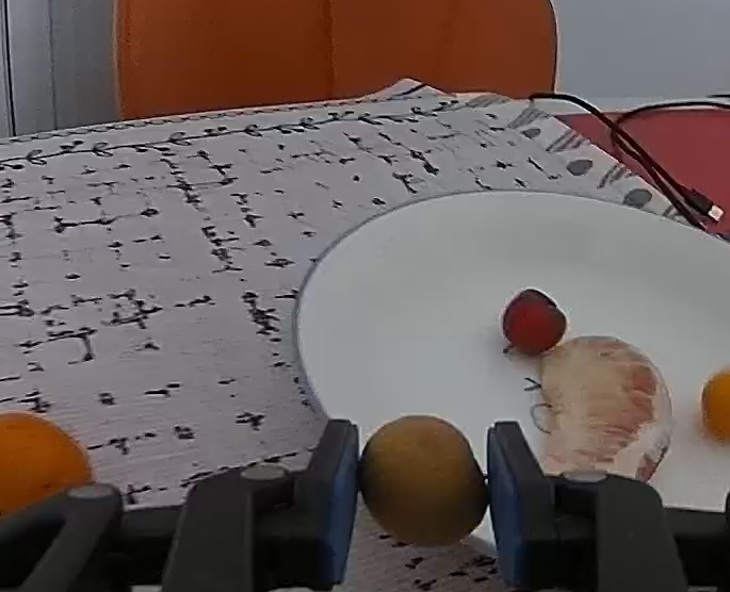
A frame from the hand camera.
- depth of the spot at (102, 93) (inches): 63.7
- the spot at (545, 38) depth (from camera) (inches): 31.8
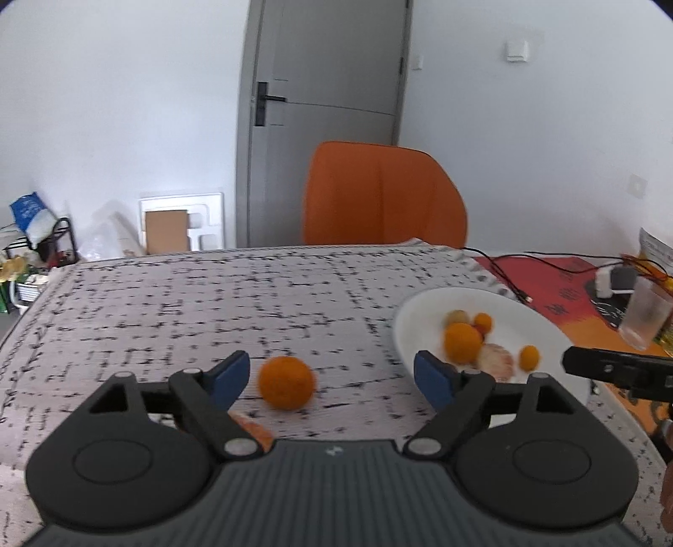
- depth of the spot at (101, 322) (inches): 10.8
- the spot at (213, 327) depth (from camera) (inches): 11.5
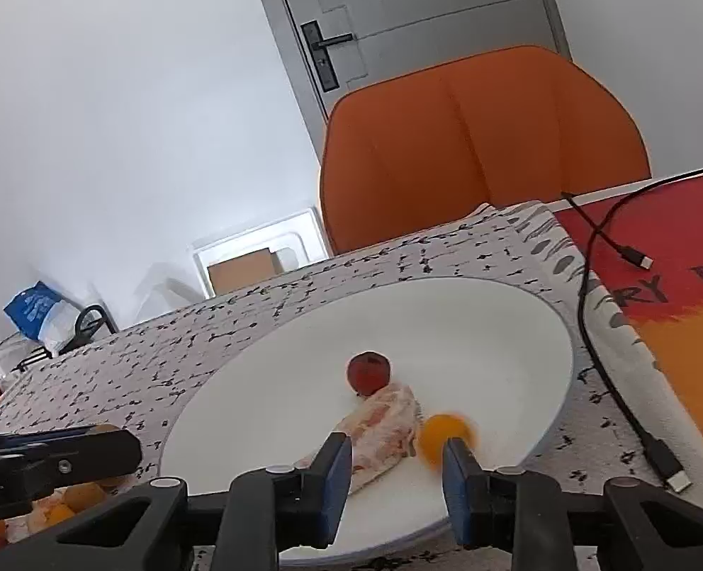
- depth of the spot at (58, 194) (inches): 71.6
- the spot at (497, 266) depth (from camera) (inches): 15.5
